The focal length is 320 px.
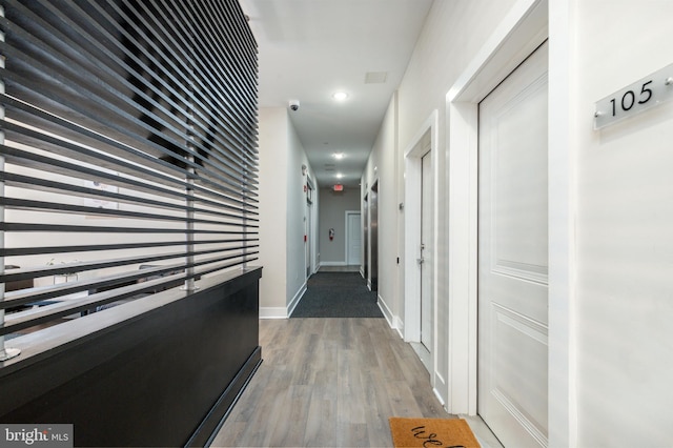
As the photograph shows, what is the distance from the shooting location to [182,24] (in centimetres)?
146

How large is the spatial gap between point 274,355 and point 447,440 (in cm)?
169

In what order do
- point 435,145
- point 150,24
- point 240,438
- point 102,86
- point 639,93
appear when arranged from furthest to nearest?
point 435,145
point 240,438
point 150,24
point 102,86
point 639,93

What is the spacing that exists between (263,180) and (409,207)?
2.12 meters

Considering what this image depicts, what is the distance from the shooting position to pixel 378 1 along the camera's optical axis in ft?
7.74

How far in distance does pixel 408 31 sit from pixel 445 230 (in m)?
1.83

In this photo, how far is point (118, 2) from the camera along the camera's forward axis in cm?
107

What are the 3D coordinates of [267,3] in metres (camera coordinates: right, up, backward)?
(-0.52, 1.67, -2.40)

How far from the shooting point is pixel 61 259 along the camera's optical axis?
3.00 metres

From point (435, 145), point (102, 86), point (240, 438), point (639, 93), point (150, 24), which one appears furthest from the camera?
point (435, 145)

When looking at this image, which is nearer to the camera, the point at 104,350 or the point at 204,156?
the point at 104,350

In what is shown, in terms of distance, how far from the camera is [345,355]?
114 inches

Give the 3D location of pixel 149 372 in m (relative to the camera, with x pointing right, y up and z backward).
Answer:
(-0.69, -0.55, -1.18)

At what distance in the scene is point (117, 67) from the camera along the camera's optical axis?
3.47 feet

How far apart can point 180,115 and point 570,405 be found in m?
1.93

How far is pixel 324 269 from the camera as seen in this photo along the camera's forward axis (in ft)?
33.4

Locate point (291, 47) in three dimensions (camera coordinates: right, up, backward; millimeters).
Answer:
(-416, 1638, -2941)

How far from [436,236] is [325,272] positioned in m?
7.30

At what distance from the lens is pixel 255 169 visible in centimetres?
261

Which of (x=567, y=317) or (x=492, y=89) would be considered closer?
(x=567, y=317)

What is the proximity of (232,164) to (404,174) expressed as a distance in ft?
6.19

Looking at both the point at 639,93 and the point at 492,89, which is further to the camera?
the point at 492,89

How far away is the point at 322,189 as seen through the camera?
447 inches
